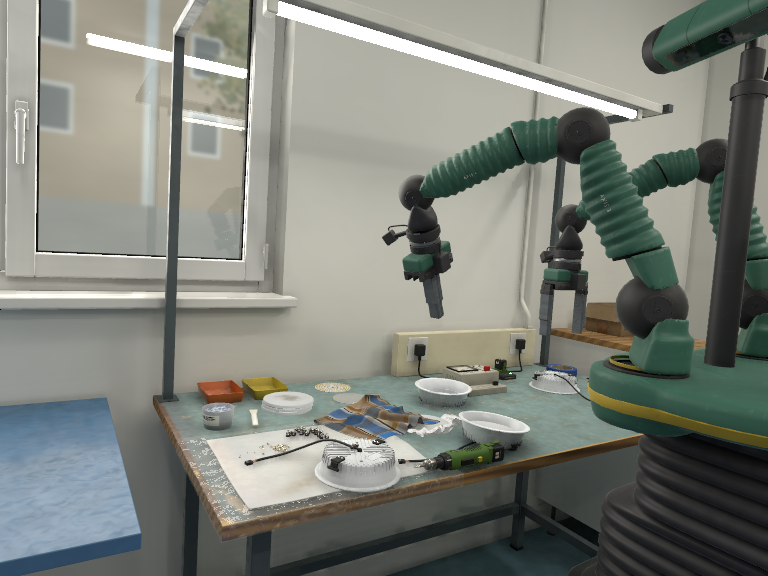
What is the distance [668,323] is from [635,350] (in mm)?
94

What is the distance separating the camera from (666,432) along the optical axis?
82.2 centimetres

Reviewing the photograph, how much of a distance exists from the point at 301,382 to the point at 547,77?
116.4 centimetres

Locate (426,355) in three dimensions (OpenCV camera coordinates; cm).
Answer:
(14.9, 23.6, 185.5)

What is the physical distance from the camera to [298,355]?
1.694m

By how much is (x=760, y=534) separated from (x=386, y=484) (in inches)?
22.90

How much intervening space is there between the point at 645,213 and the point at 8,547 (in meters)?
1.061

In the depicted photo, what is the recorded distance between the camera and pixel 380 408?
1441 mm

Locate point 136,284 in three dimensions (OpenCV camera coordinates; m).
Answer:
(-0.704, -0.010, 1.507)

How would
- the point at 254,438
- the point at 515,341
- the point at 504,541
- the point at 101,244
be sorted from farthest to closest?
the point at 101,244 > the point at 504,541 > the point at 515,341 > the point at 254,438

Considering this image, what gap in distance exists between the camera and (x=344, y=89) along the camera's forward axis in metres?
1.686

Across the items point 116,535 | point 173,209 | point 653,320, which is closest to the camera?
point 116,535

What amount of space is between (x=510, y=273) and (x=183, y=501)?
141.7 cm

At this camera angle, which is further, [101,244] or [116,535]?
[101,244]

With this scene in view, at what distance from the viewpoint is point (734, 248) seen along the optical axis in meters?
0.945

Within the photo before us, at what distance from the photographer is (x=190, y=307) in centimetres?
145.0

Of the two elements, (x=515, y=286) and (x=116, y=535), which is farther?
(x=515, y=286)

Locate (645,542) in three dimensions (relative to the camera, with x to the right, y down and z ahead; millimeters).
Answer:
(466, 453, 944)

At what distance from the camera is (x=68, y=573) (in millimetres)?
1413

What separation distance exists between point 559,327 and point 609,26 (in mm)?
1323

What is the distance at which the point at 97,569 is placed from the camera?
4.754 ft

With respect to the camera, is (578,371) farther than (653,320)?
Yes

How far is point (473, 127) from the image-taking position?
1.967 metres
